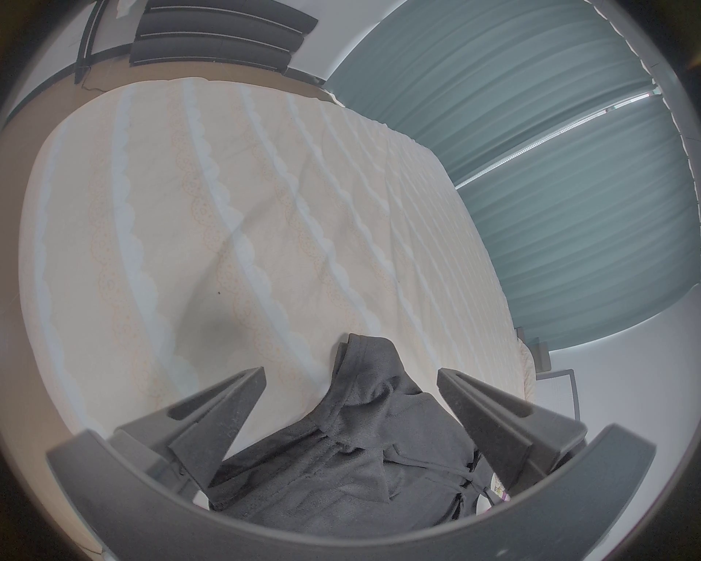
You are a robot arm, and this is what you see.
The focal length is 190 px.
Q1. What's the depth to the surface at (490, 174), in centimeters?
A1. 103.3 cm

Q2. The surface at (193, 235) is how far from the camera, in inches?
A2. 4.3 in

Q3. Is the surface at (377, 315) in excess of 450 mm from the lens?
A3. no

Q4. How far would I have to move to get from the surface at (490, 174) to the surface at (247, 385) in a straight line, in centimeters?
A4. 162.1 cm

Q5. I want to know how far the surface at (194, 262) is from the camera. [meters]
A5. 0.107 m

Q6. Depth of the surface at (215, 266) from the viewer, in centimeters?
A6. 11.6 cm

